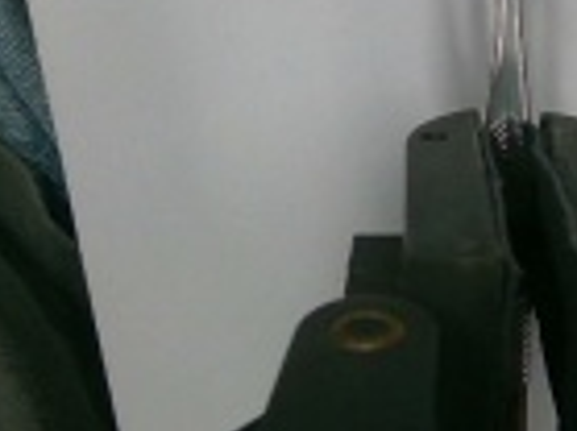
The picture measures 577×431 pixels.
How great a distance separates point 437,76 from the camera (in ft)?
0.37

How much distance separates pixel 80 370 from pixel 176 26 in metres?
0.07

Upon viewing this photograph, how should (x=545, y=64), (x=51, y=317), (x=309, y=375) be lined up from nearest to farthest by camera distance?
(x=309, y=375) < (x=545, y=64) < (x=51, y=317)

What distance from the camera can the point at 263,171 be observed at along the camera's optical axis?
0.399ft

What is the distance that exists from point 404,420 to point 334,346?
0.01m

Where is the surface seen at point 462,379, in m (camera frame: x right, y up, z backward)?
(0.015, -0.014, -0.078)

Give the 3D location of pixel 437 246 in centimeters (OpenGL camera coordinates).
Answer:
(1.3, -0.3, -7.8)

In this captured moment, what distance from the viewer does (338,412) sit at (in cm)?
6.4

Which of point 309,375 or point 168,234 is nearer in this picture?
point 309,375

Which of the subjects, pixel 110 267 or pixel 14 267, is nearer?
pixel 110 267

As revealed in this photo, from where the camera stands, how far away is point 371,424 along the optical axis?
62mm

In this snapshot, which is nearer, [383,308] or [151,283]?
[383,308]

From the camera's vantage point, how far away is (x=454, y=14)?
0.382 ft

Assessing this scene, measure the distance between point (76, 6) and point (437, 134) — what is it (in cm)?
5.6

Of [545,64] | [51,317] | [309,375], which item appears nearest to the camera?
[309,375]

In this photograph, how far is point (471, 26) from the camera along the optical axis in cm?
11.6

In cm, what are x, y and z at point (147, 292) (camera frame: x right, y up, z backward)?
(-1.8, -1.0, -12.5)

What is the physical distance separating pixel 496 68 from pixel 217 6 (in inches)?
1.55

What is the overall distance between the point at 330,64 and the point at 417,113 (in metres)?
0.01

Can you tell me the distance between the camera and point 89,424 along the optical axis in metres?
0.16

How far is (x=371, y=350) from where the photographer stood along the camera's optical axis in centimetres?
7.0

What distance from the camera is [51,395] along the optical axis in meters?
0.16

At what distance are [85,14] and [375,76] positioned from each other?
41 millimetres
